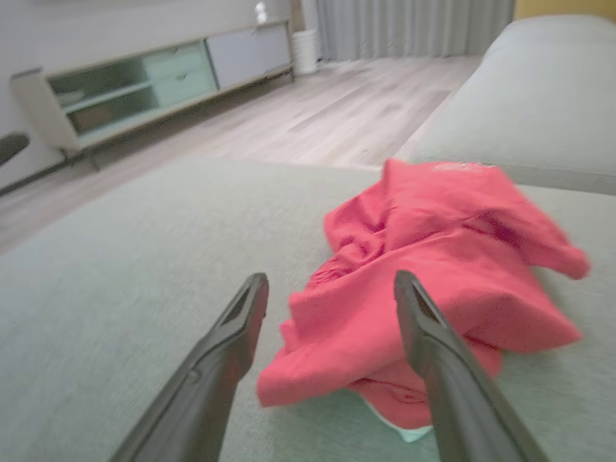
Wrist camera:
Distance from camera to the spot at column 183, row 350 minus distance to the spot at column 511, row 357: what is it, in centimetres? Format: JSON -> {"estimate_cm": 5.7}
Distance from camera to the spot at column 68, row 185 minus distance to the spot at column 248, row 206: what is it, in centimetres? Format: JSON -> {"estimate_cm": 132.2}
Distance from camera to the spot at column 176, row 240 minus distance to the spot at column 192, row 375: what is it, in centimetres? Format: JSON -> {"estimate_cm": 28.9}
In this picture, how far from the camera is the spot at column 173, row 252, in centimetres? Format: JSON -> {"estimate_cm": 33.9}
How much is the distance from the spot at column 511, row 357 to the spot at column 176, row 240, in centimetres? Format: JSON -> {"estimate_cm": 32.9}
